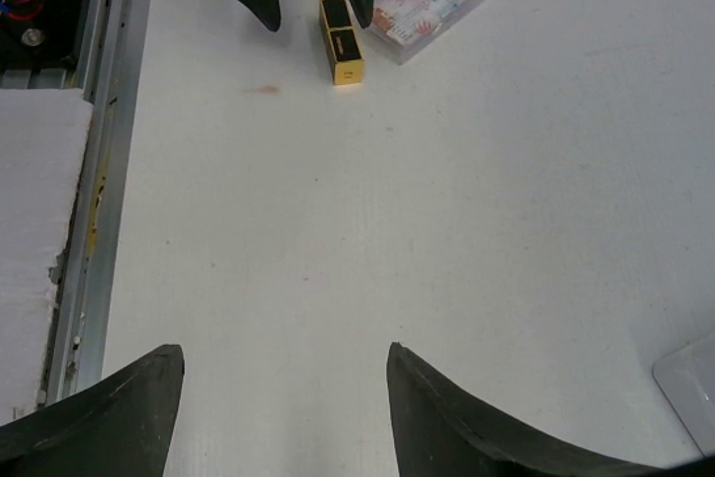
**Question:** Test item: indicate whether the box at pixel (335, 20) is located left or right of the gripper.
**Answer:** To grasp the box at pixel (335, 20), the jaws have to slide right.

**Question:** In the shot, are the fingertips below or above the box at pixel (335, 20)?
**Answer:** In the shot, the fingertips are below the box at pixel (335, 20).

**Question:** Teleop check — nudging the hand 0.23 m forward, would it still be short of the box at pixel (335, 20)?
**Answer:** Yes.

